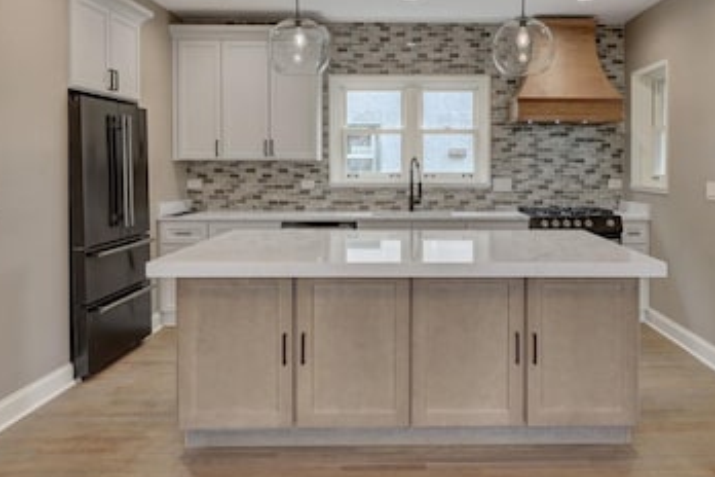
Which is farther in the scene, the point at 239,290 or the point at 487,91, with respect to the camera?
the point at 487,91

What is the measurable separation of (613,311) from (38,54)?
11.4ft

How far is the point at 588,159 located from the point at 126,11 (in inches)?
162

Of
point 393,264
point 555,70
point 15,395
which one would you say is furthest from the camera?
point 555,70

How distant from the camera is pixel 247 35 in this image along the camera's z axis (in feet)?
18.2

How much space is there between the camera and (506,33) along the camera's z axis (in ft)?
10.7

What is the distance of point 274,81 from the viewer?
556 centimetres

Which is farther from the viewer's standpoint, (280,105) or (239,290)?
(280,105)

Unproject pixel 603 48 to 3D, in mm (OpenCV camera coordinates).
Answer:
(2331, -1798, 5586)

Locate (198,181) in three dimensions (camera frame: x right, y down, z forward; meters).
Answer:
(-1.44, -0.54, 5.99)

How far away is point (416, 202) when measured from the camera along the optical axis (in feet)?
19.2

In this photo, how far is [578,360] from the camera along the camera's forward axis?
9.77 feet

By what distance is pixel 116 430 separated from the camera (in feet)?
11.6

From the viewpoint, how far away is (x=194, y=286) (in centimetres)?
310

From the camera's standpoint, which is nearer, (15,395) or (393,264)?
(393,264)

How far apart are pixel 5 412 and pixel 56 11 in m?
2.29

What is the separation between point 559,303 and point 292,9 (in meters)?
3.69

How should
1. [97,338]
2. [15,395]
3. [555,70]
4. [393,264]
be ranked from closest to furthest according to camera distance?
[393,264] → [15,395] → [97,338] → [555,70]

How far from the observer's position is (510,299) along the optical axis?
2986 mm

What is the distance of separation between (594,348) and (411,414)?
0.92m

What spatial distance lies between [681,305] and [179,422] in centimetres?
365

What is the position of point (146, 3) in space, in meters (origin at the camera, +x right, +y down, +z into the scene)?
(-1.69, -1.92, 5.16)

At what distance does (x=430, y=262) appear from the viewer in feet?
9.42
